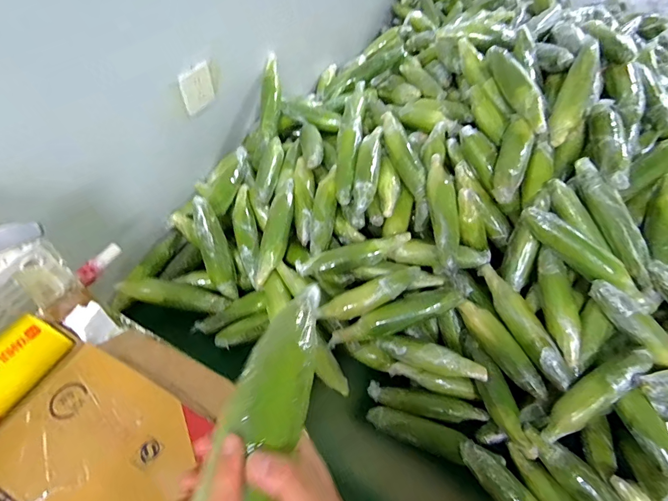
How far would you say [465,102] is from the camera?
3.072 feet

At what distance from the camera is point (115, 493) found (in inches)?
16.48

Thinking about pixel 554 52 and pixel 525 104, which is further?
pixel 554 52

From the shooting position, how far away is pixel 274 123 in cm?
101.7

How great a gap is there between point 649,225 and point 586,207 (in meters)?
0.13

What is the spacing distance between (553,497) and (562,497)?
0.56 inches

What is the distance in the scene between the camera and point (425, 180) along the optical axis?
2.637 ft

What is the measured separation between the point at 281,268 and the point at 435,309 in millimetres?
343

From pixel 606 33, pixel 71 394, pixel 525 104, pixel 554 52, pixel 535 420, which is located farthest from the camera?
pixel 606 33

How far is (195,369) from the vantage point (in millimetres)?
537

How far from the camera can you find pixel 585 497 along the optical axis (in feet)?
2.09

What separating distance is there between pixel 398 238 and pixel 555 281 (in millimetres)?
306

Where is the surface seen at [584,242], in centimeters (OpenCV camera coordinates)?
(45.4, -1.4, 67.2)

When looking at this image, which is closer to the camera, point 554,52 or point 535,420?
point 535,420

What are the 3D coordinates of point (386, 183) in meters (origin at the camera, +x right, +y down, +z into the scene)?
(0.115, -0.148, 0.819)

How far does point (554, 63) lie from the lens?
84.0cm

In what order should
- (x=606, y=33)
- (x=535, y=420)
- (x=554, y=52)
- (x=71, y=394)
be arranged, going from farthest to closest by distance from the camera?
(x=606, y=33) → (x=554, y=52) → (x=535, y=420) → (x=71, y=394)

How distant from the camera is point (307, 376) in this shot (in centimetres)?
28.5

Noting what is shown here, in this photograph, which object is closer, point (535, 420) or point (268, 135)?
point (535, 420)

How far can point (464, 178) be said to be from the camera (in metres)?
0.81

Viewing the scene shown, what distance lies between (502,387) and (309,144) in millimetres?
696

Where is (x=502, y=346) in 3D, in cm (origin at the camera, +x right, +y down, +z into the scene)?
(31.8, 18.1, 70.4)

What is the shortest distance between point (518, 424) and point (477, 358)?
13.2 centimetres
